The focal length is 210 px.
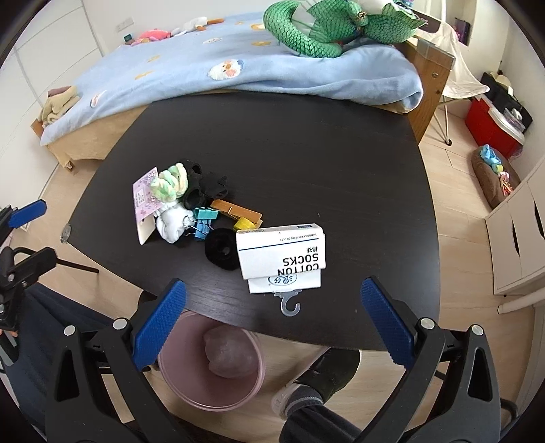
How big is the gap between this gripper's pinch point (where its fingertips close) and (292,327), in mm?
76

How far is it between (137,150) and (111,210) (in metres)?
0.13

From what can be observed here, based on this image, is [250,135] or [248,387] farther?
[248,387]

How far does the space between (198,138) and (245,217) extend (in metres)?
0.18

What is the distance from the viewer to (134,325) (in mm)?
64

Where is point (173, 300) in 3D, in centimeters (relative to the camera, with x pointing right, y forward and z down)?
(-5.0, 9.2, 4.0)

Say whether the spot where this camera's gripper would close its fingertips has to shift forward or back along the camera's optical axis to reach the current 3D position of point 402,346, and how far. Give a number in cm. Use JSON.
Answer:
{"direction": "back", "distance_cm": 6.9}

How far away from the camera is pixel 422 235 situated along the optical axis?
19.9 cm

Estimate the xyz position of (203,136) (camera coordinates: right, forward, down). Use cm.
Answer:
(-11.1, 30.8, -13.7)

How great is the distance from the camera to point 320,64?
0.32 m

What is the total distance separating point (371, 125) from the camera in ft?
0.96

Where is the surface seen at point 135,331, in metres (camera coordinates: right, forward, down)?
(-0.054, 0.061, 0.043)

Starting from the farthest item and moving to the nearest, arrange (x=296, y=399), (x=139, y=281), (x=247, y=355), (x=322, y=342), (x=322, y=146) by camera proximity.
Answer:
(x=247, y=355) > (x=296, y=399) > (x=322, y=146) > (x=139, y=281) > (x=322, y=342)

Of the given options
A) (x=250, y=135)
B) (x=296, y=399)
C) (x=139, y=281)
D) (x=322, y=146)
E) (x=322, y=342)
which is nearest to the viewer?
(x=322, y=342)

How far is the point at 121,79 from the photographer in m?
0.46

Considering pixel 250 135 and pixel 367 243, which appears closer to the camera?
pixel 367 243

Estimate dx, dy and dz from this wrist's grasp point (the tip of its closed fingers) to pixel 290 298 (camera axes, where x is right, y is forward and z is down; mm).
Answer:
(16, 56, 36)

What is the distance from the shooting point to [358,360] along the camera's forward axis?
0.41m

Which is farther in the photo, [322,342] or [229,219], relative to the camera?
[229,219]

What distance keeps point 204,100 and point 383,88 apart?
0.35 meters

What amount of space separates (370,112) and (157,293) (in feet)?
1.39

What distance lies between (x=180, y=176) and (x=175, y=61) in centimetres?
62.7

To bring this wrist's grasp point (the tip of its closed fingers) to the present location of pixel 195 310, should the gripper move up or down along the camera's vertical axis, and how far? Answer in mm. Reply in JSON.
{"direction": "down", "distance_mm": 52}

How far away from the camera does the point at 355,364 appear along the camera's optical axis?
0.40 metres

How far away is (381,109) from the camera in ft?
1.04

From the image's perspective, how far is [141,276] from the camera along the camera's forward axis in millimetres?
204
